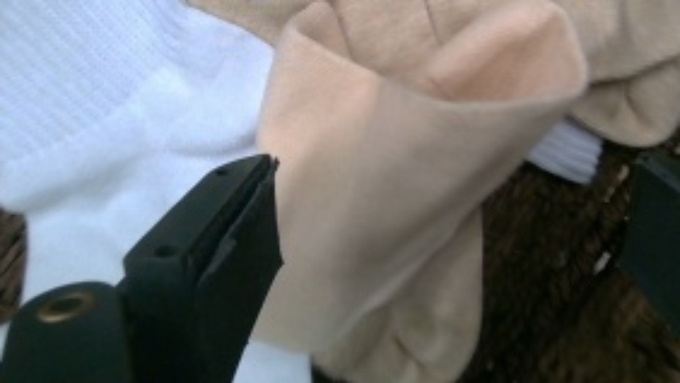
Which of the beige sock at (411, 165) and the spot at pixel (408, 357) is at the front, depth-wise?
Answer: The beige sock at (411, 165) is nearer the lens.
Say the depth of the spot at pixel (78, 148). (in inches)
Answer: It's roughly 5.9 in from the lens.
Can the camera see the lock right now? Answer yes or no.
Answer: No
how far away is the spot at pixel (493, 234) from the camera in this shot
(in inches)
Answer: 6.7 in from the camera.
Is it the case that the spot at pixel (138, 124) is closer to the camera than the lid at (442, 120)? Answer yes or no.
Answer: I can't spot any lid.
